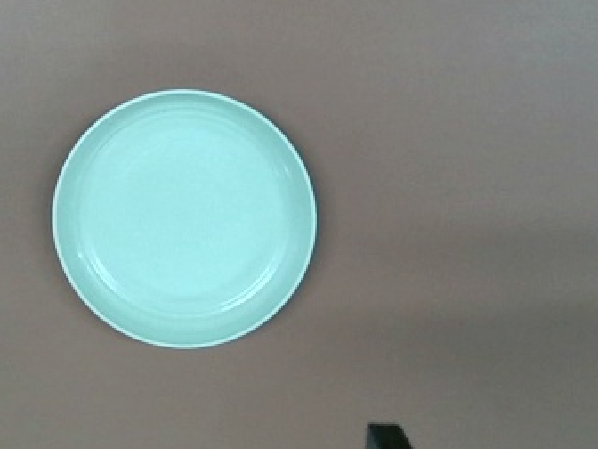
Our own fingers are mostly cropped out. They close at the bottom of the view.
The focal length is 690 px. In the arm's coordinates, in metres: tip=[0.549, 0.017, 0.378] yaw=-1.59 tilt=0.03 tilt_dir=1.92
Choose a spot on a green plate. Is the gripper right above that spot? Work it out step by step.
Green plate: at (184, 218)
Where the gripper would land: (208, 204)
Offset right in the image: about -0.019 m
Offset up in the image: about -0.011 m
Image right, in the arm's axes = (cos(yaw), sin(yaw)) = (cos(-1.59), sin(-1.59)) = (-0.019, -1.000)
Image up, in the arm's axes = (-sin(yaw), cos(yaw)) = (1.000, -0.019)
Move = offset right * image right + offset up * image up = -0.019 * (-0.019, -1.000) + (-0.011) * (1.000, -0.019) = (-0.011, 0.019) m
New position = tip + move = (0.549, 0.017) + (-0.011, 0.019) = (0.538, 0.036) m
Length of the move = sqrt((-0.011)^2 + 0.019^2) = 0.022 m
Lined up (within 0.02 m)? 0.022 >= 0.02, so no
